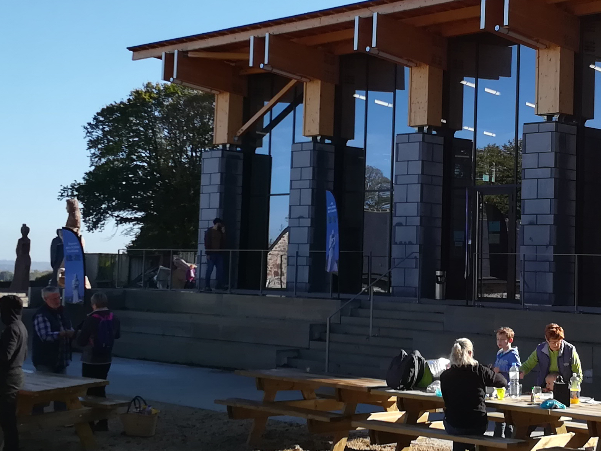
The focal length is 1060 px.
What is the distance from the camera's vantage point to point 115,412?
11229 mm

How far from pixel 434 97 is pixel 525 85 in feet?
6.01

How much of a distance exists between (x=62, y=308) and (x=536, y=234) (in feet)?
30.4

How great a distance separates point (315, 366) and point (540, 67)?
694 cm

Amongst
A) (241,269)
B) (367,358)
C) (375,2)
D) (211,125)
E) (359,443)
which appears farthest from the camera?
(211,125)

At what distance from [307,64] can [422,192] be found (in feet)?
13.5

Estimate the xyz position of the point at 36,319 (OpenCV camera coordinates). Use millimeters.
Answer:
(-2981, 1052, 12360)

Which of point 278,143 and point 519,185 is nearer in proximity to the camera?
point 519,185

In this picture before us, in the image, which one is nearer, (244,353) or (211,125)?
(244,353)

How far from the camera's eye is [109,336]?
12270 mm

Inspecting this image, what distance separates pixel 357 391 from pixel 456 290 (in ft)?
36.6

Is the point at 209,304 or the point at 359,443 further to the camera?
the point at 209,304

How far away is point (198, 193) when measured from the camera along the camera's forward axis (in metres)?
38.9

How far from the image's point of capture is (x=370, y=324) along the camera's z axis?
17.5m

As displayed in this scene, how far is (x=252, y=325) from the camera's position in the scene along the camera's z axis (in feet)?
60.8

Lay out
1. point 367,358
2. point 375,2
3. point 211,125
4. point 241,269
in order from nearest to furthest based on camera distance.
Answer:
1. point 367,358
2. point 375,2
3. point 241,269
4. point 211,125

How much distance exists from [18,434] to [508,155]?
13.1 metres

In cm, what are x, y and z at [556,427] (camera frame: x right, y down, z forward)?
(208, 164, 866)

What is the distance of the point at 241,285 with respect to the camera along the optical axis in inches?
984

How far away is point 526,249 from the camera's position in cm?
1911

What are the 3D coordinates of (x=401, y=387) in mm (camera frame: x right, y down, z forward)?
(930, 1484, 9844)

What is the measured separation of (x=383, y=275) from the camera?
870 inches

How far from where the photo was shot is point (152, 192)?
41.8m
